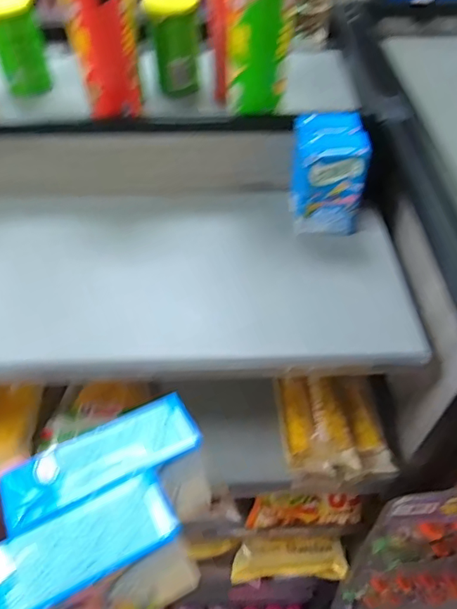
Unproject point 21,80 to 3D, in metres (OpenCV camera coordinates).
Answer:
(-0.288, -0.312, 0.673)

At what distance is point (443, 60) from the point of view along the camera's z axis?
70.7 cm

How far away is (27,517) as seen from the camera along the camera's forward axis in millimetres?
249

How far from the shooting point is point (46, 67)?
68.1cm

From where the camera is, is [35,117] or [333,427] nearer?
[333,427]

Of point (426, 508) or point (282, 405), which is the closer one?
point (426, 508)

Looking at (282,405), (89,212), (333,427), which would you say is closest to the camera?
(333,427)

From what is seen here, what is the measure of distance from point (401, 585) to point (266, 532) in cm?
21.9

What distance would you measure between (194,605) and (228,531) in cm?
76.0

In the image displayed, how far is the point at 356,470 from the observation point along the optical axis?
21.18 inches

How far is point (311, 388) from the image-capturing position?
580 millimetres

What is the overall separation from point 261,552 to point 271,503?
0.131 metres

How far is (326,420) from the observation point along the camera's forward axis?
540 millimetres

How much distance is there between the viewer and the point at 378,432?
0.588 m

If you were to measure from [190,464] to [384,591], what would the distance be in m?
0.603

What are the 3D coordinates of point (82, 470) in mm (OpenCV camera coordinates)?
(-81, 92, 269)

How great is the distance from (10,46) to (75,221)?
242 millimetres

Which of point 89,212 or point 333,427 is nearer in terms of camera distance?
point 333,427

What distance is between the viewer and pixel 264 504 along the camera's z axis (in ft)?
2.189

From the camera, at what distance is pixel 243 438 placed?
1.896 feet

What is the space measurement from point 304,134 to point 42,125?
374 millimetres

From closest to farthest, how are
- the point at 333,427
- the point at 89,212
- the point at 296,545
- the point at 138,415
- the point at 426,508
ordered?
the point at 138,415, the point at 426,508, the point at 333,427, the point at 89,212, the point at 296,545

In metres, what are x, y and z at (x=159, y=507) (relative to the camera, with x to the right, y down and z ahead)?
(-0.035, 0.102, 0.243)
